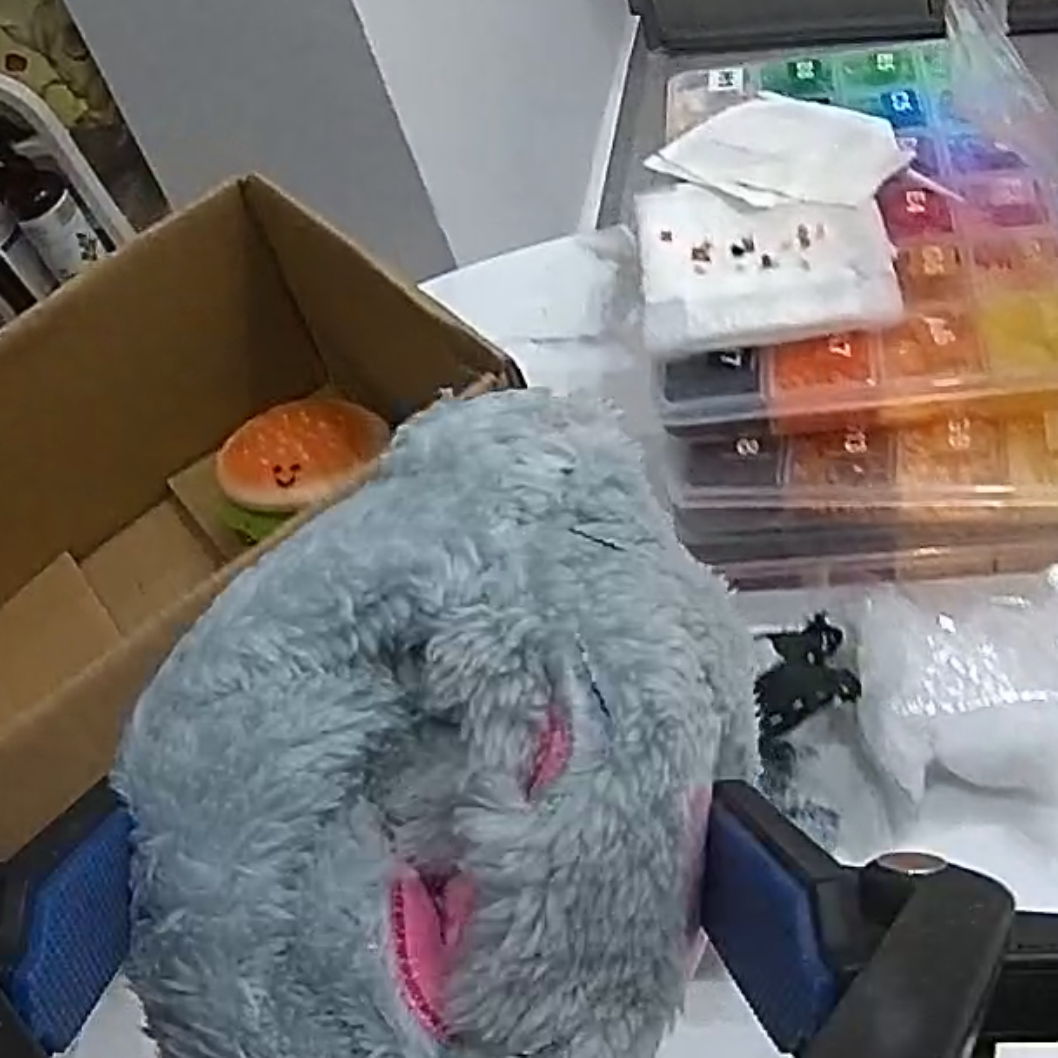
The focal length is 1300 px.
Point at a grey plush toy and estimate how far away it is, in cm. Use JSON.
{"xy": [415, 780], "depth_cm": 12.1}
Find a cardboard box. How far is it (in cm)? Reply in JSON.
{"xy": [9, 552], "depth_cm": 43.9}
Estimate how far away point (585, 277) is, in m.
0.49
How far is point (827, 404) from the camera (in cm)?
33.9
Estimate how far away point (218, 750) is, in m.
0.12
